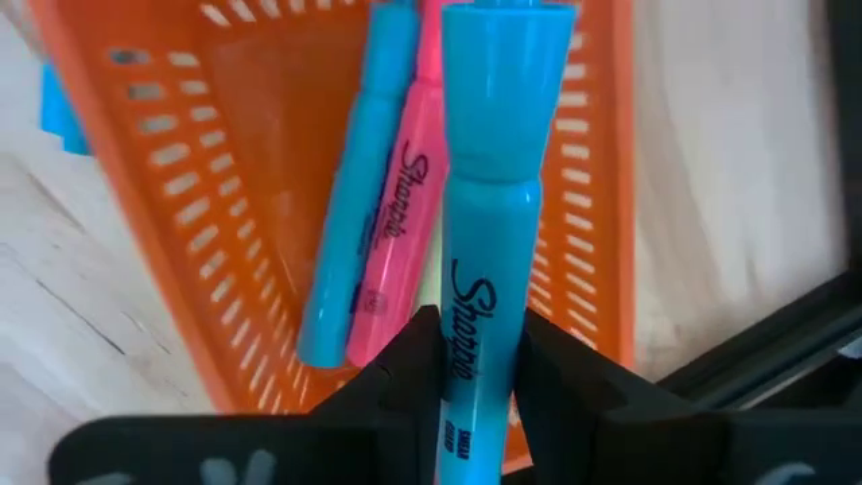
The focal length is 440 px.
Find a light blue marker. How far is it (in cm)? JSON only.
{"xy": [393, 24], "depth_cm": 12.0}
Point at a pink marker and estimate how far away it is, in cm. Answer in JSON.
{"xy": [420, 154], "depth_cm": 12.5}
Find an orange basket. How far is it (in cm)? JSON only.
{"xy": [213, 81], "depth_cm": 13.1}
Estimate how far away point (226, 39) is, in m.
0.129
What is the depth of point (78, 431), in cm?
3.7
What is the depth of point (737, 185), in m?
0.186
